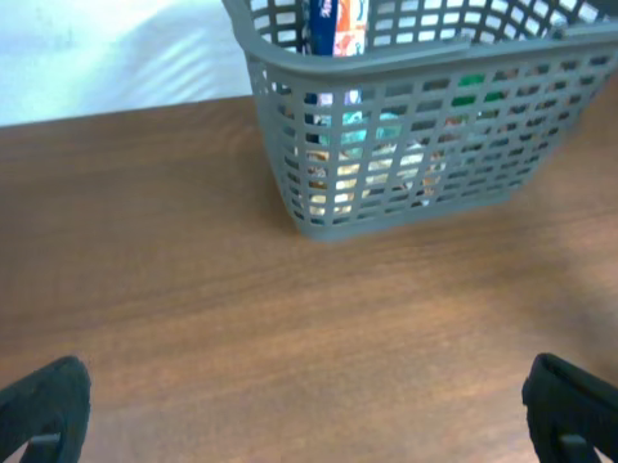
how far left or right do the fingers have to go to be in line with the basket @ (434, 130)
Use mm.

Right 110 millimetres

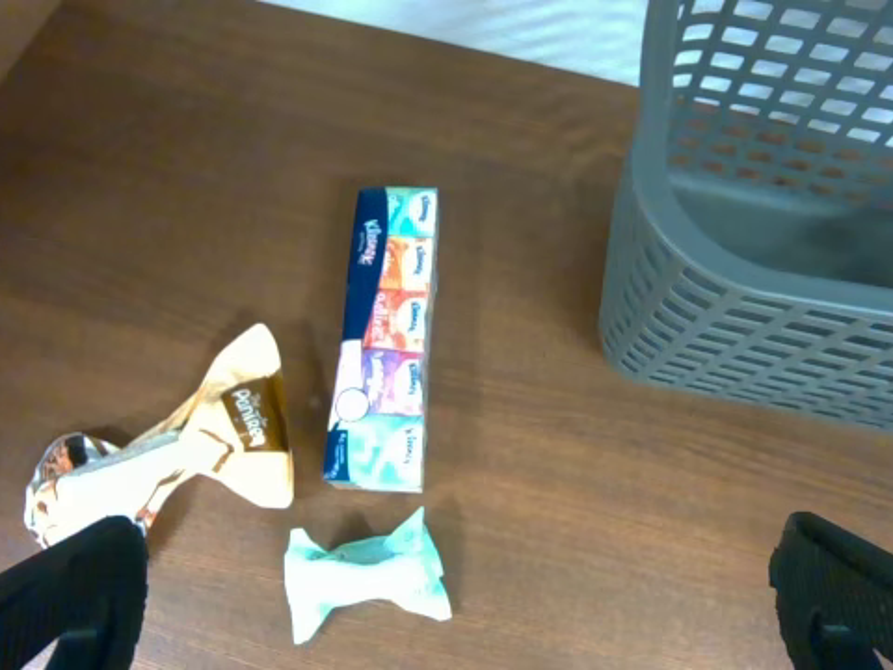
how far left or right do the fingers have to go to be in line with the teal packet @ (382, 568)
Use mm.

Left 74 millimetres

